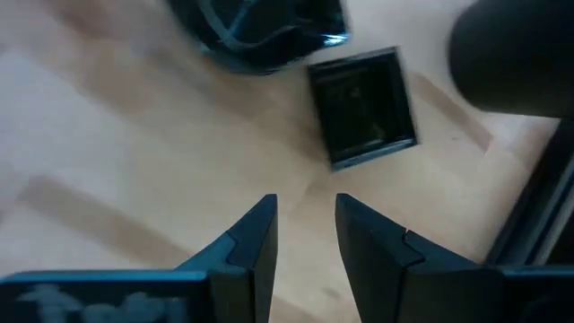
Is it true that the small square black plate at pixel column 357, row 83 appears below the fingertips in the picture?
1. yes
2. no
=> 2
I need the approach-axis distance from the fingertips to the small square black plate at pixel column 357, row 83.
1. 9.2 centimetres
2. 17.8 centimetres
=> 1
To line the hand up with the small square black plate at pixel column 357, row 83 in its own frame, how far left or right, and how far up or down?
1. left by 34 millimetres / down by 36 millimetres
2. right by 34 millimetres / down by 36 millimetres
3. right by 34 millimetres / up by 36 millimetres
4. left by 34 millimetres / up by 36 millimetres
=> 3
